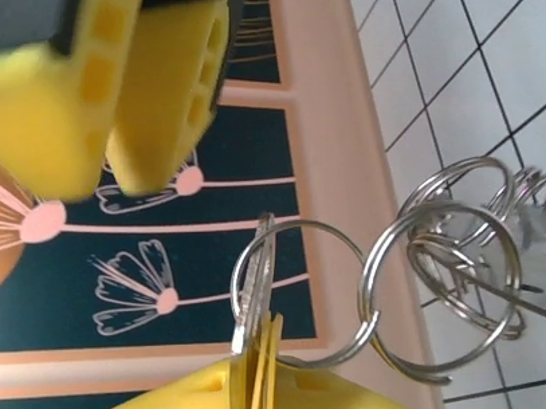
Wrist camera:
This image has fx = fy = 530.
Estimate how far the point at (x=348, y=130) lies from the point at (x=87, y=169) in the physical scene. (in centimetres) 64.4 centimetres
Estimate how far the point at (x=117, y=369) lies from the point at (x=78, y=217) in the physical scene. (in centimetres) 17.0 centimetres
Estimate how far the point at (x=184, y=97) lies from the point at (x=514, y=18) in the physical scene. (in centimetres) 41.2 centimetres
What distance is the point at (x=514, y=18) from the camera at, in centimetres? 46.6 centimetres
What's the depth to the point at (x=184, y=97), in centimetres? 15.6 centimetres
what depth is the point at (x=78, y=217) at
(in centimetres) 58.1 centimetres
